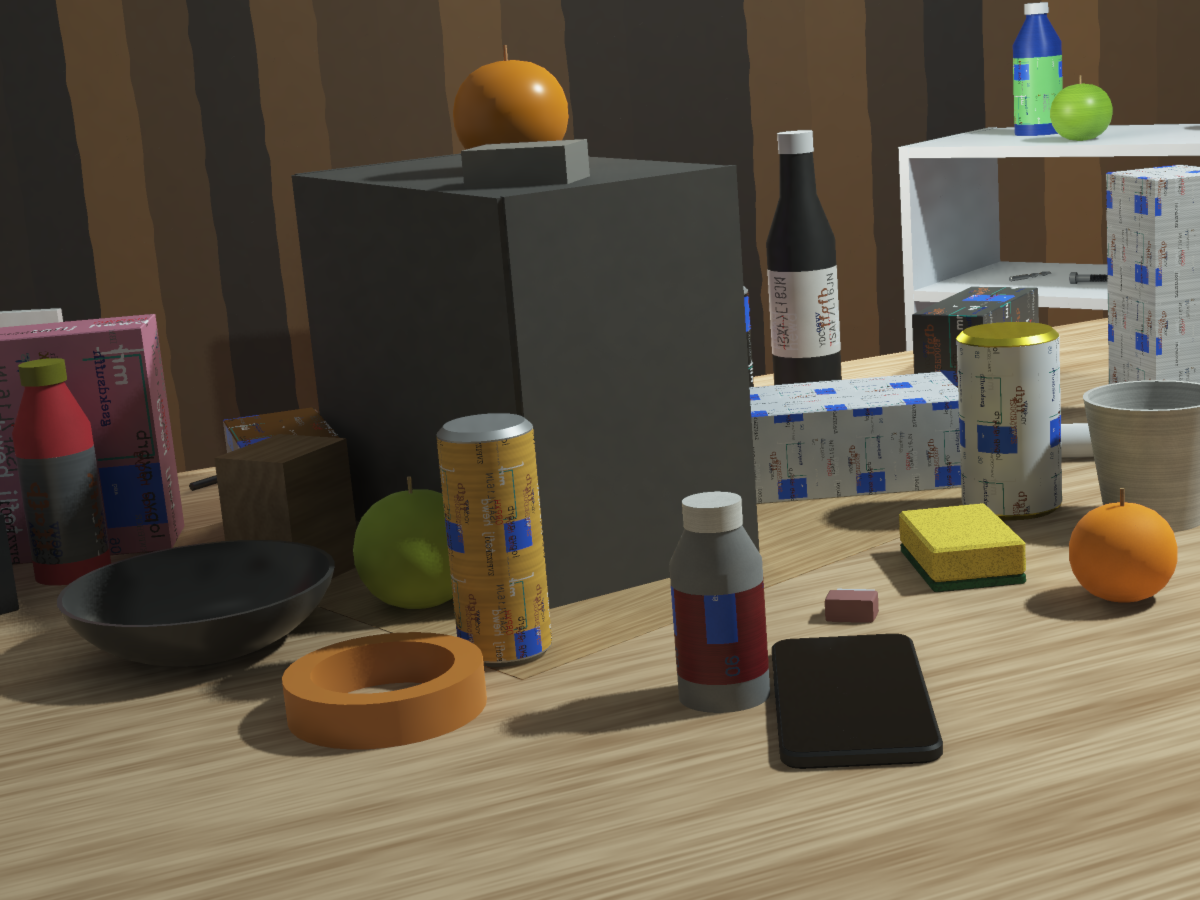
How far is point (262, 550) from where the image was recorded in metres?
1.15

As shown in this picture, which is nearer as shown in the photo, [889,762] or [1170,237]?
[889,762]

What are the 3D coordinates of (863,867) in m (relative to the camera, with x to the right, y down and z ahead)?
(0.109, 0.172, 0.753)

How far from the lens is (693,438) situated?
3.725ft

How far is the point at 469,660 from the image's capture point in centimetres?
95.9

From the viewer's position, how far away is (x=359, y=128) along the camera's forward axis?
3.94 metres

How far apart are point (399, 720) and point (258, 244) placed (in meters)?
3.18

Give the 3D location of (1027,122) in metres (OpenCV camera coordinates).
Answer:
(0.555, -0.425, 2.372)

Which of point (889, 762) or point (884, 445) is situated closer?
point (889, 762)

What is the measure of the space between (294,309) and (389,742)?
3.19 metres

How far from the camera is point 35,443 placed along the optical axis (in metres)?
1.21

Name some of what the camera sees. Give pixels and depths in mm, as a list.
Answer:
- block (290,494): 1157 mm

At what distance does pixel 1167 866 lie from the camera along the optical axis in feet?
2.41

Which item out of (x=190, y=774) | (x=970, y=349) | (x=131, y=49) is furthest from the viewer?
(x=131, y=49)

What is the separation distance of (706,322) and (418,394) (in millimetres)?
200

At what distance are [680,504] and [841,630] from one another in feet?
0.51

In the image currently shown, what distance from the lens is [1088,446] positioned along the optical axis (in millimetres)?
1330

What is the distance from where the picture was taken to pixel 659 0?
3946 millimetres
